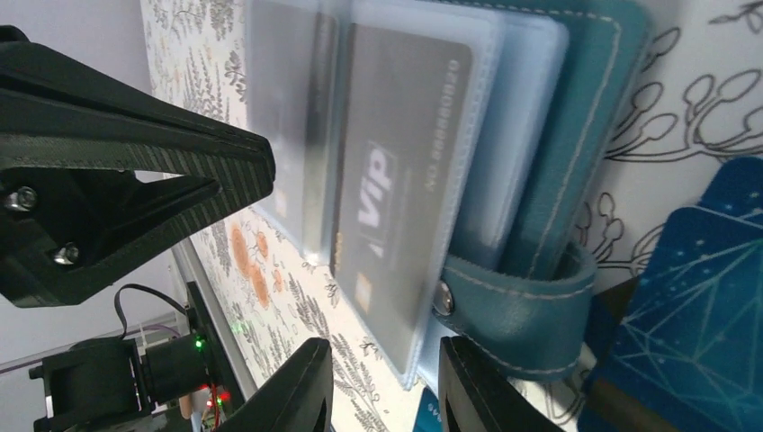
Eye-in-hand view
Input: In the frame, are the jaws right or left of the blue VIP card at 732,197?
Output: Left.
Input: Which way across the photo must the black VIP card at 408,67 be dragged so that it reaches the blue VIP card at 732,197? Answer right or left.
Output: Right.
Input: Would the fingertips stop short of being level with the black VIP card at 408,67 if the gripper moved 5 cm the way it points? True or false?
Output: False.
Input: which direction in depth does the blue VIP card at 732,197 travel to get to the black VIP card at 408,67: farther from the camera or closer to it?
Output: Farther.
Input: In the image, to move the black VIP card at 408,67 to the blue VIP card at 732,197, is the direction down or up?
Output: Down.
